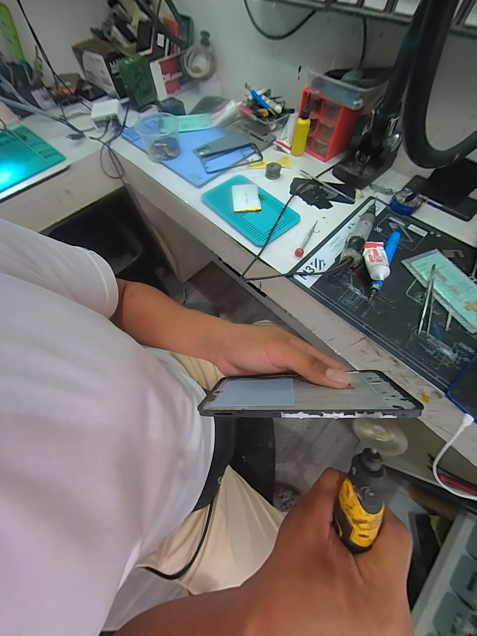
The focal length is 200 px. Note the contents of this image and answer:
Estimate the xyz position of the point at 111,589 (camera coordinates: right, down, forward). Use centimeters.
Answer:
(-9.7, 20.6, 15.4)

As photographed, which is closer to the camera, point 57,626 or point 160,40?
point 57,626

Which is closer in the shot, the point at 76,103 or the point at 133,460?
the point at 133,460

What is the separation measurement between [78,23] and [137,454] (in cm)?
110.6

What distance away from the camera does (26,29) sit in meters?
0.507

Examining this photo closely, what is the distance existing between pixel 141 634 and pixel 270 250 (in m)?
0.547

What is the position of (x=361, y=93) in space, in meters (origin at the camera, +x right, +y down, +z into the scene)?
(0.265, -0.483, 0.436)

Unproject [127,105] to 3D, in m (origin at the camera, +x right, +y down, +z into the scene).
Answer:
(-0.344, -0.661, 0.631)

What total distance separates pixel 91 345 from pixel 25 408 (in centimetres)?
6.1

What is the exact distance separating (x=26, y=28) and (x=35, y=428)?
37.51 inches

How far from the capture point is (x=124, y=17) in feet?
1.824

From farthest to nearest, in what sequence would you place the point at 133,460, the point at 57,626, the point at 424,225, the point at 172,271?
the point at 172,271
the point at 424,225
the point at 133,460
the point at 57,626

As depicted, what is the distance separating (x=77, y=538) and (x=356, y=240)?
530 millimetres

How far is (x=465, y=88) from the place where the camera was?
0.383 metres

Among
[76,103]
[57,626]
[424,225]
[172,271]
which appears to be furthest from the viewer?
[172,271]

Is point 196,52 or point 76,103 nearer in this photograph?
point 196,52

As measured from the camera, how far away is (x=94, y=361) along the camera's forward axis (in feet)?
0.572

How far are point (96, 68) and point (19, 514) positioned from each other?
106.9cm

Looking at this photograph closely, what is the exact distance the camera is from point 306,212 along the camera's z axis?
490 millimetres

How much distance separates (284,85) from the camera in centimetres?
57.6

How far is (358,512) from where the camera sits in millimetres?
137

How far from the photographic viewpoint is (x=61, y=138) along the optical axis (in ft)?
1.927

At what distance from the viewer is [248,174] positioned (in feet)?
1.799
